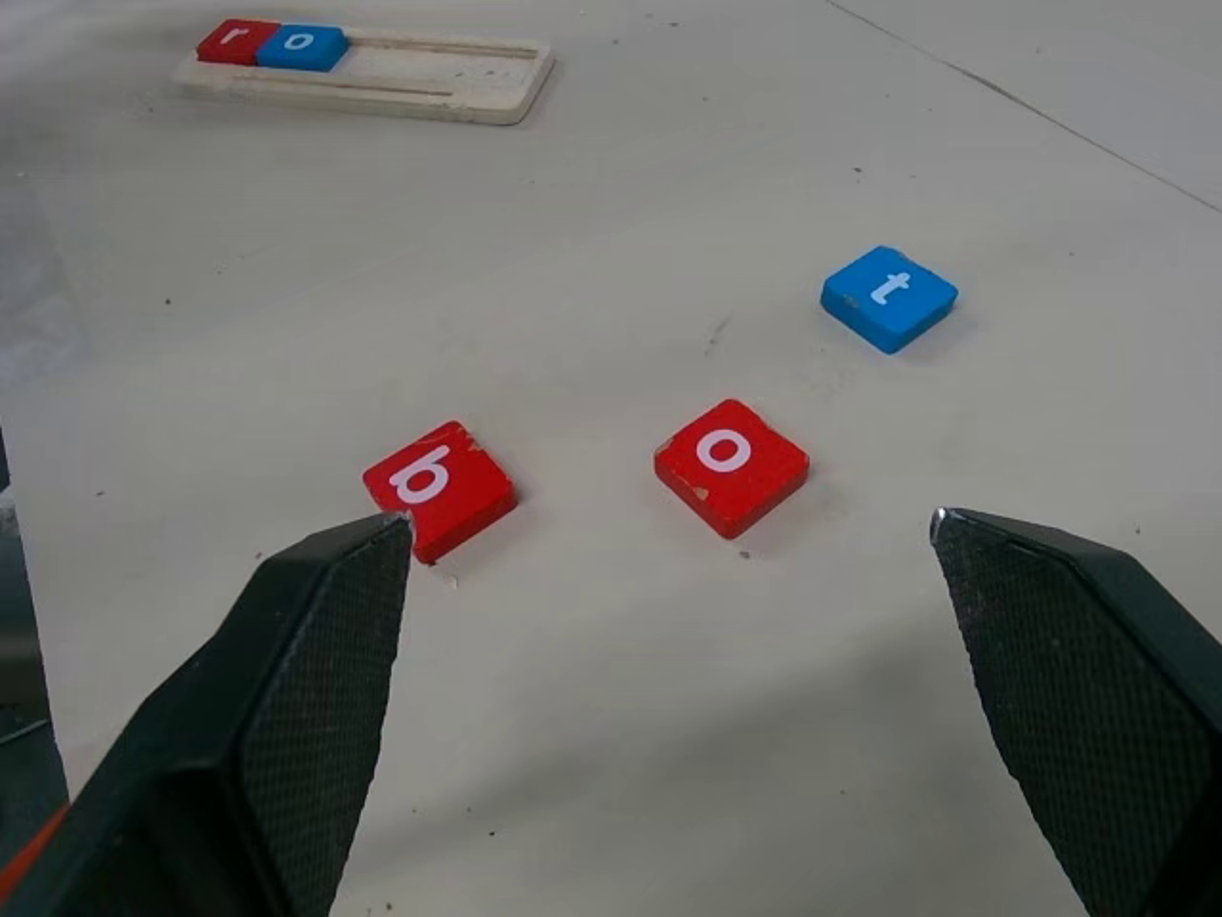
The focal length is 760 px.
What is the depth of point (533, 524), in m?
0.203
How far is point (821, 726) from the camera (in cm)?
15.8
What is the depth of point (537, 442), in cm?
21.8
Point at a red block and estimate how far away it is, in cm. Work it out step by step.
Pixel: (728, 463)
Edges: (690, 424), (773, 507)
Apparent size = sqrt((773 - 690)**2 + (507 - 424)**2) = 117 px
True size ~ 3.0 cm
Distance = focal length * true size / apparent size = 760 * 3.0 / 117 = 19.5 cm
